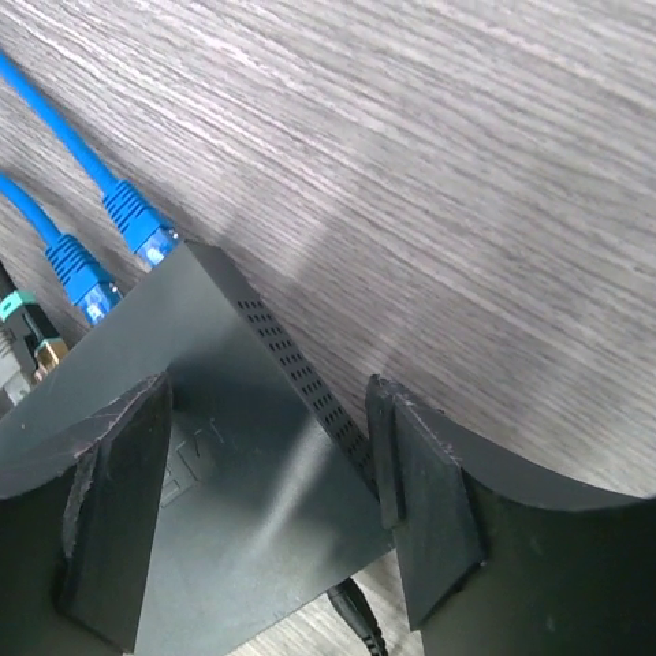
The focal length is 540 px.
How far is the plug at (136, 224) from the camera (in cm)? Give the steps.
Actual size ≈ 1.3 cm
Endpoints: (123, 237), (153, 208)
Size in pixels = √((153 − 123)² + (237 − 208)²) = 42 px
Distance from the camera = focal length × actual size ÷ size in pixels = 540 × 1.3 ÷ 42 = 16.7 cm
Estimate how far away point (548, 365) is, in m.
0.142
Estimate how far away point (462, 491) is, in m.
0.076
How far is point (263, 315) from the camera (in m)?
0.159
